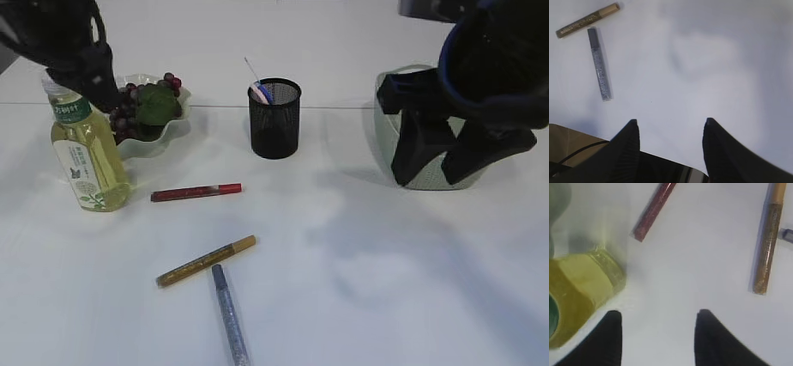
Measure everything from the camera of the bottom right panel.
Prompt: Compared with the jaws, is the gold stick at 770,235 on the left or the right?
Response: The gold stick at 770,235? right.

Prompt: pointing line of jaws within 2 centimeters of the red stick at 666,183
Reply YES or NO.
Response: NO

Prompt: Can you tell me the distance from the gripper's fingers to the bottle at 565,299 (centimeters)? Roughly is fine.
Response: Around 10 centimeters, I'd say.

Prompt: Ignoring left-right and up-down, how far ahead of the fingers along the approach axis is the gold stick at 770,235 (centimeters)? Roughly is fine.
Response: Roughly 19 centimeters.

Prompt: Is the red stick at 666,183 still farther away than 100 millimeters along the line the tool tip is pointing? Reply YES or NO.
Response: YES

